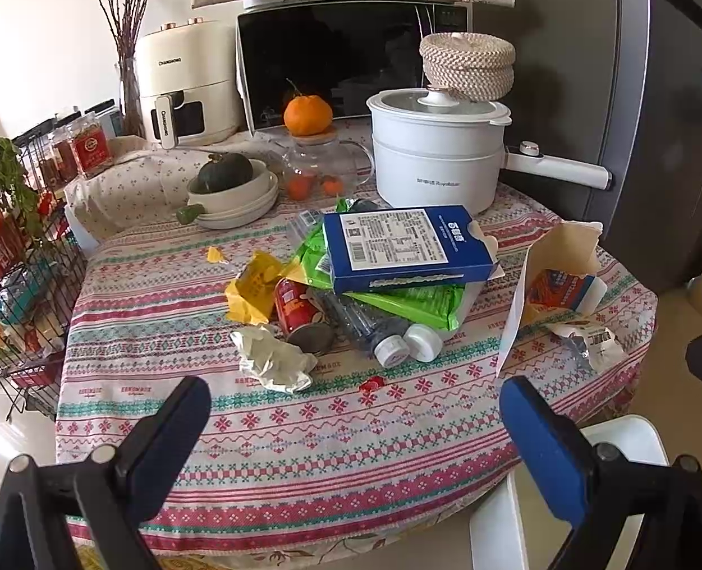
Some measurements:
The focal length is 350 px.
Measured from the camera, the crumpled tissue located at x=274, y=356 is 283 mm away.
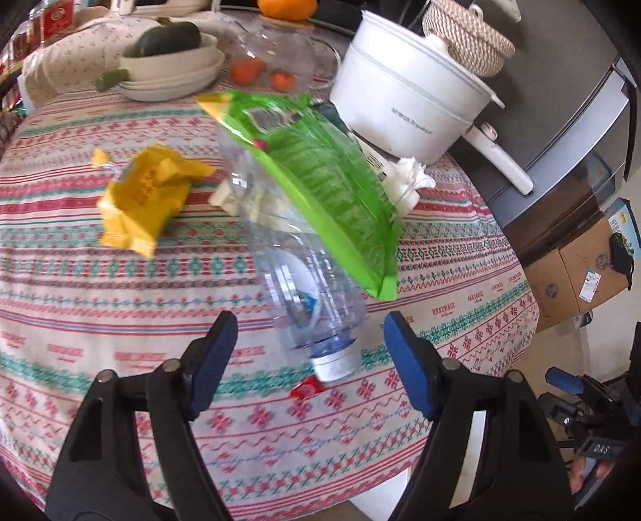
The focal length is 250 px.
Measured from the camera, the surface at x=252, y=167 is 152 mm away.
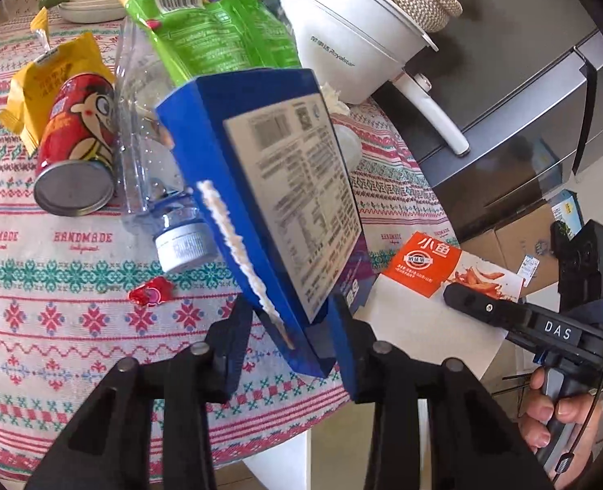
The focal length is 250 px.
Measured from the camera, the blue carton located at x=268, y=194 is 86 mm away.
